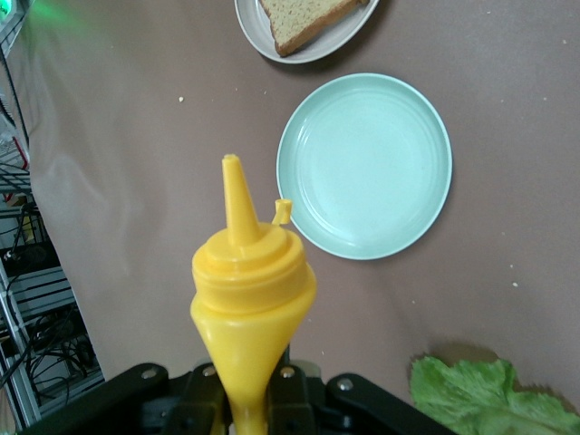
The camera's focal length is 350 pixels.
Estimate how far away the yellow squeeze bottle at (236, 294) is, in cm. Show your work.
True size ≈ 3.7 cm
Edge pixels: (195, 282), (303, 315)
Size in pixels = √((303 − 195)² + (315 − 282)²) = 113 px
Distance from the camera = focal length × true size / size in pixels = 350 × 3.7 / 113 = 11.5 cm
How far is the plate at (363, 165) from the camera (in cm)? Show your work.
True size ≈ 19.7 cm
Edge pixels: (326, 83), (403, 248)
Size in pixels = √((403 − 326)² + (248 − 83)²) = 182 px
Distance from the camera = focal length × true size / size in pixels = 350 × 19.7 / 182 = 37.9 cm
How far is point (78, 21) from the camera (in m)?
0.642
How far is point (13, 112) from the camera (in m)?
0.801
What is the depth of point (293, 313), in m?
0.112
